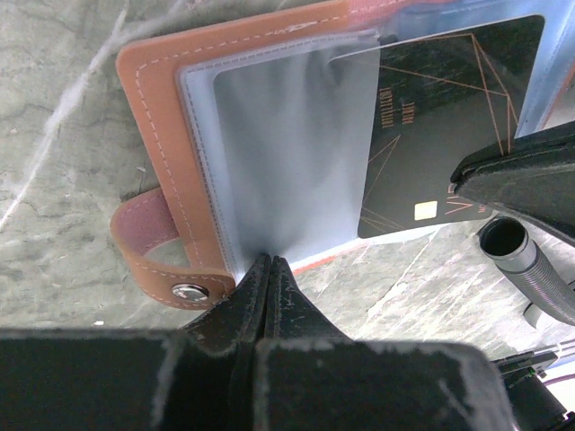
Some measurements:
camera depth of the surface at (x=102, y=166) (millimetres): 105
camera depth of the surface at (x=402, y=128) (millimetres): 123
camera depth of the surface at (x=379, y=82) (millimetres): 110
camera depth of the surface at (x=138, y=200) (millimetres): 113
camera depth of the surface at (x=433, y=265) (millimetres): 222
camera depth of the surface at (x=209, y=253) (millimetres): 133
